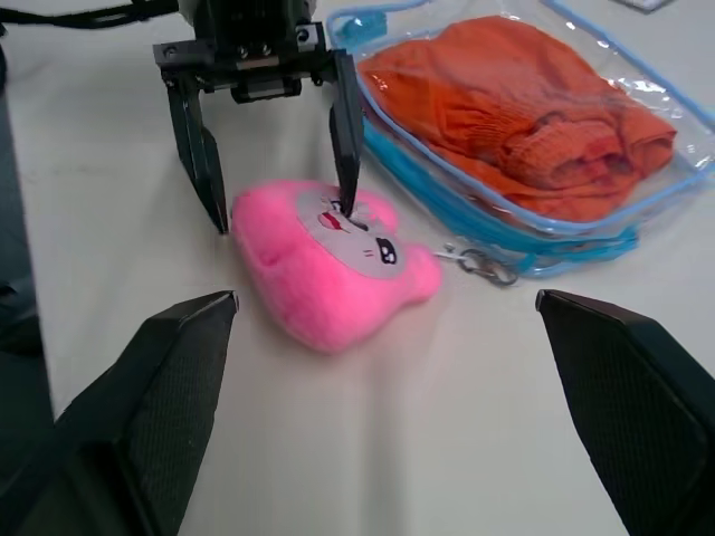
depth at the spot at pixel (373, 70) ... 308 mm.
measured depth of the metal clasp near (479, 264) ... 246 mm.
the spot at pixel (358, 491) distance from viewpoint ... 172 mm.
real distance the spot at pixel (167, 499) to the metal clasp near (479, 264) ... 210 mm.
